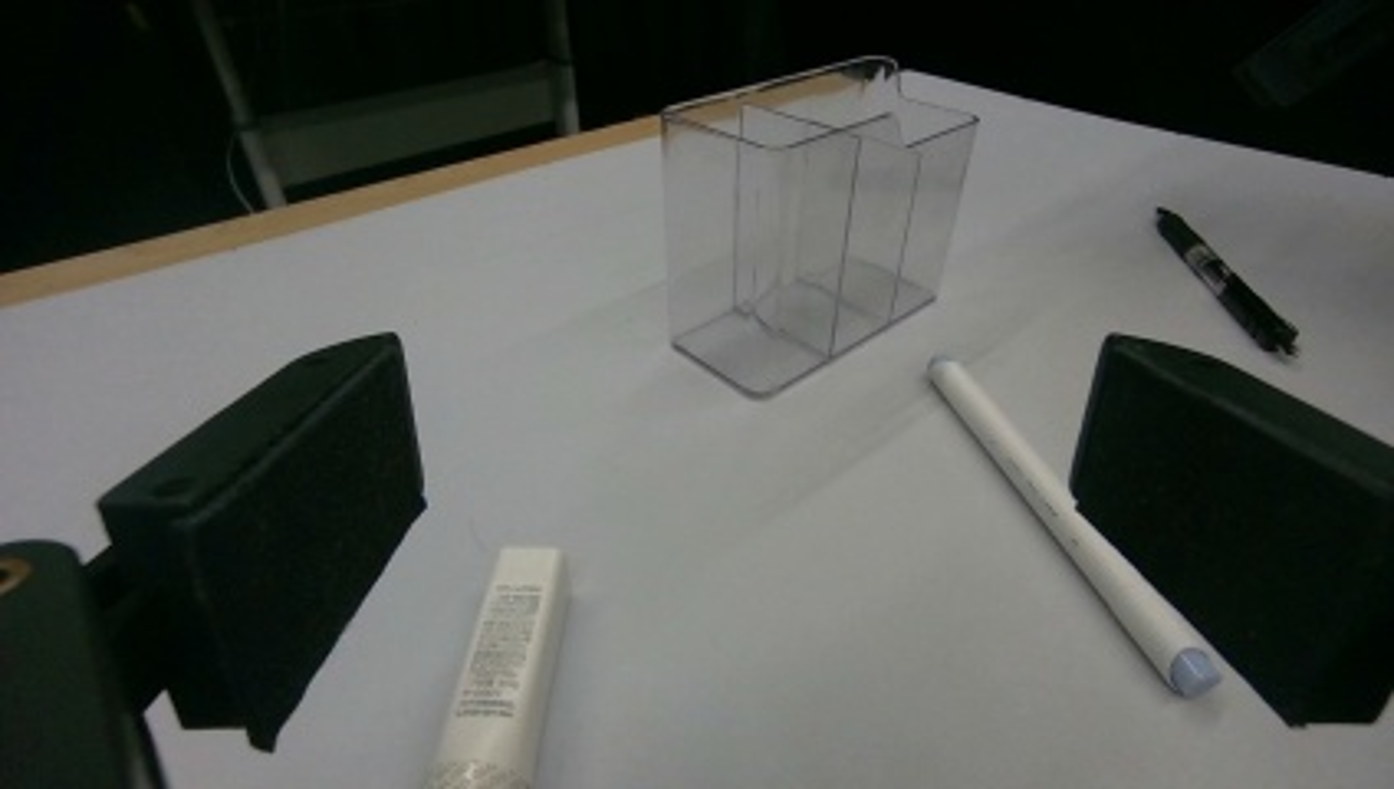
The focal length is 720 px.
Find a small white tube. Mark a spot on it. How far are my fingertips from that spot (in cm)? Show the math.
Where the fingertips would meet: at (728, 363), depth: about 10.8 cm
Small white tube: at (501, 655), depth: about 17.6 cm
Forward = object depth - fingertip depth = 17.6 - 10.8 = 6.8 cm
Right of the fingertips: about -5.3 cm
Down from the fingertips: about 6.9 cm
Total distance = sqrt(forward^2 + right^2 + down^2) = sqrt(6.8^2 + (-5.3)^2 + 6.9^2) = 11.0 cm
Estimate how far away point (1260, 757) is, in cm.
17.3
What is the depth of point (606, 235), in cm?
41.2
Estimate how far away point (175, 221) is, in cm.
152.1
